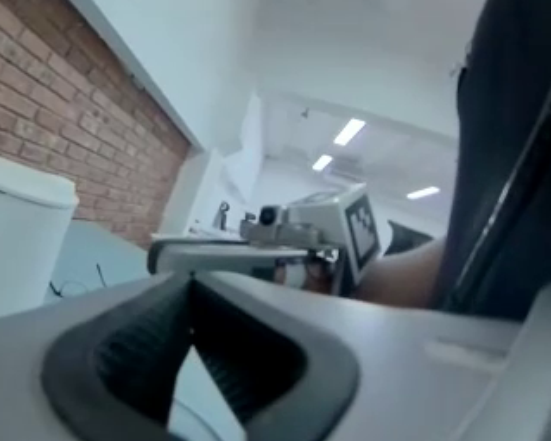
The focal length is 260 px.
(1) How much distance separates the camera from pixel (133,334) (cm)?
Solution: 7.6 cm
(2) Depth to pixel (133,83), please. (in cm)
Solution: 90.0 cm
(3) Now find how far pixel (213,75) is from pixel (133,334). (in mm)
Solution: 1726 mm
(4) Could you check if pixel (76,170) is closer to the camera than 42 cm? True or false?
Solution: False
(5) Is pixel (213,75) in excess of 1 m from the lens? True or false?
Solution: True
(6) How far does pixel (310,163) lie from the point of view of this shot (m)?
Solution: 6.693 m
